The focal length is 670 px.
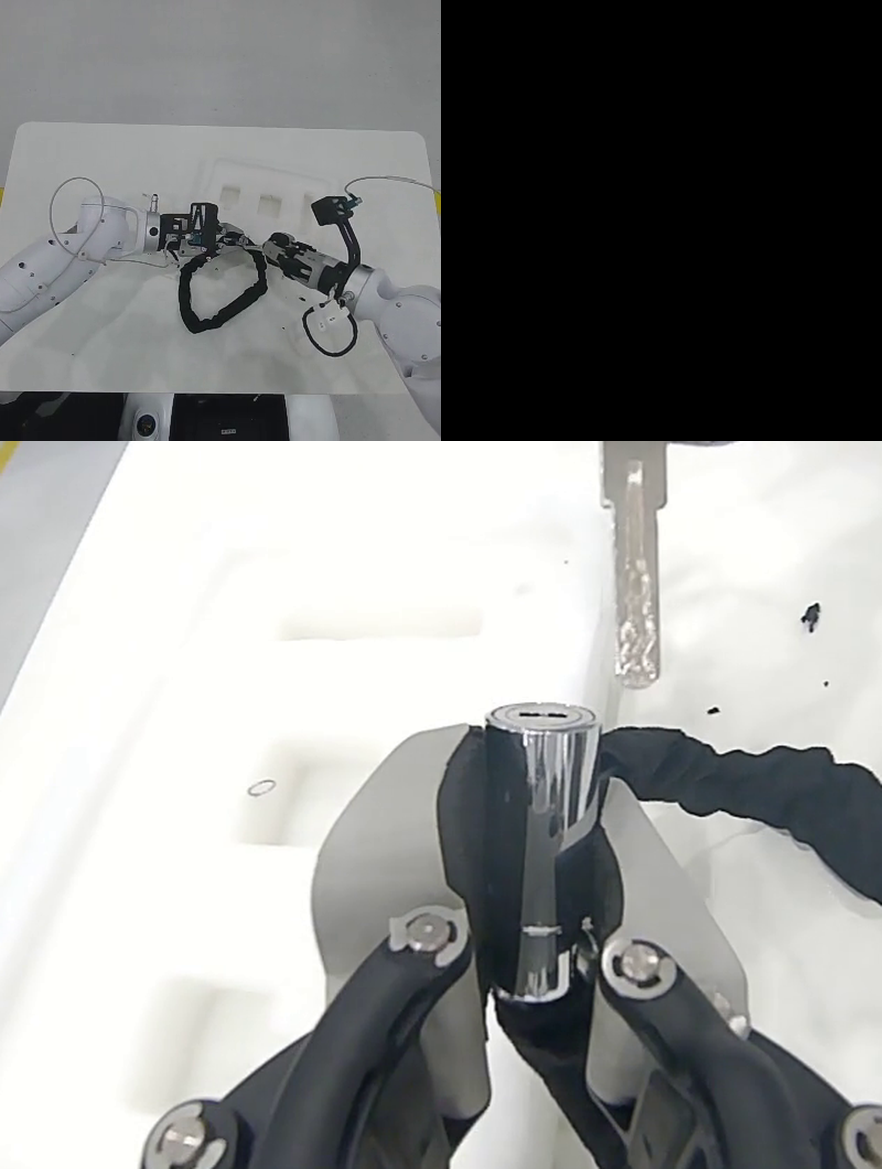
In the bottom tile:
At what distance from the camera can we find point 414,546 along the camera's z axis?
0.982ft

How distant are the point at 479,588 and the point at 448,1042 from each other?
231 mm

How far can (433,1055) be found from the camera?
0.263 ft

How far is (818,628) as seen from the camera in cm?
25.7

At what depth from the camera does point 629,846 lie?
0.325 ft

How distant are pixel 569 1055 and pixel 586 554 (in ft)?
0.702

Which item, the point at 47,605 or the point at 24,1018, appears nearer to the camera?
the point at 24,1018

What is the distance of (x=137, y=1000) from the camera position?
8.97 inches

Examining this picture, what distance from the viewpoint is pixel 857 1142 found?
66 millimetres

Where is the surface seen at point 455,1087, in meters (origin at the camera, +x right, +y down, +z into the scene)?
(0.002, 0.036, 0.086)

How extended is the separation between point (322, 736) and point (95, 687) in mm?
177

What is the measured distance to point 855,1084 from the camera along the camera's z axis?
175 millimetres

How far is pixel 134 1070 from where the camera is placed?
217mm

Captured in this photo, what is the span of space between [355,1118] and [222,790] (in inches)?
8.30

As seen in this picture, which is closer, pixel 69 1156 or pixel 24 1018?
pixel 69 1156

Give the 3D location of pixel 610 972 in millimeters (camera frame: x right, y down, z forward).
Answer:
(22, 21, 83)

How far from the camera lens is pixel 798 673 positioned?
9.80 inches

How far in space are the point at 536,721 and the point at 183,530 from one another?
40.2 cm

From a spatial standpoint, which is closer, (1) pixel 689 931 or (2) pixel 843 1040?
(1) pixel 689 931

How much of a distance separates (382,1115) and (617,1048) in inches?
1.22

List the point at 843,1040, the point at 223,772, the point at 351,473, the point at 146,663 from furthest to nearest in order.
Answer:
the point at 351,473 > the point at 146,663 > the point at 223,772 > the point at 843,1040

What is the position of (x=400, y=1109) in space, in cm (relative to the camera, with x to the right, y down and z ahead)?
(-0.4, 3.4, 7.7)

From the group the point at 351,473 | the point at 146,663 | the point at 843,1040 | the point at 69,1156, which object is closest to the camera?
the point at 843,1040
